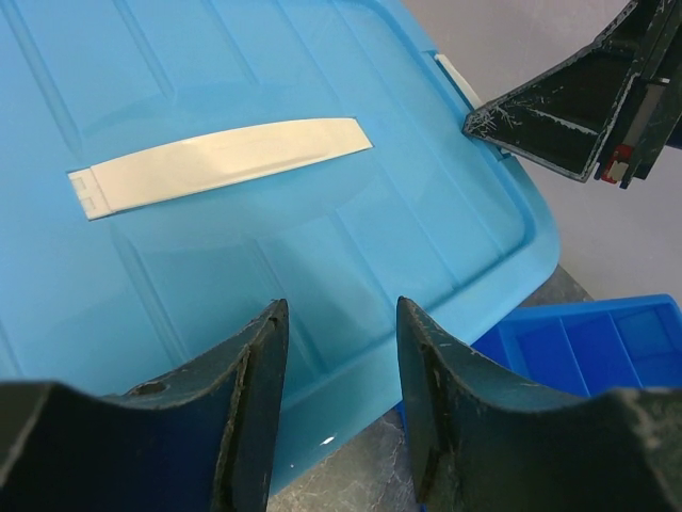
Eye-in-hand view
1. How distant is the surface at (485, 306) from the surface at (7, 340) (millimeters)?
roughly 188 mm
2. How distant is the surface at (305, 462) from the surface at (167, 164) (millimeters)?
roughly 122 mm
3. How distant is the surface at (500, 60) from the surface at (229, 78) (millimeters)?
roughly 412 mm
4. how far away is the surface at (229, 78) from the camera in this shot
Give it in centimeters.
I'd estimate 19.9 cm.
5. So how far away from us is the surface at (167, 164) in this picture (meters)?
Maybe 0.165 m.
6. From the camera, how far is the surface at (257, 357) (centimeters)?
Roughly 9.5 cm.
